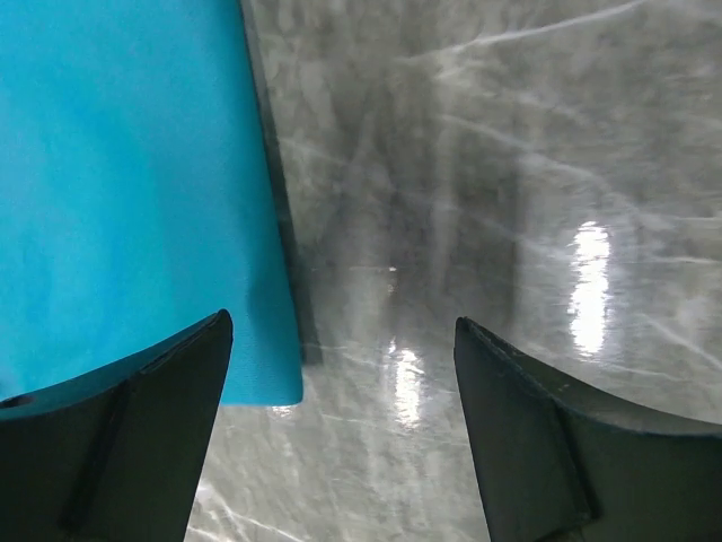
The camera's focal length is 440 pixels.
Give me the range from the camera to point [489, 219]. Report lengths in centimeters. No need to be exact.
16 centimeters

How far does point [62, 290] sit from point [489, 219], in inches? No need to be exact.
8 inches

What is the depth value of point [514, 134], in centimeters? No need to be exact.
15 centimeters

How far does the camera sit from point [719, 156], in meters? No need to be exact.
0.14 meters

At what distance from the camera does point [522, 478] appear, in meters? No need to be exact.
0.09 meters

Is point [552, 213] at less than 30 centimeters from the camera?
yep

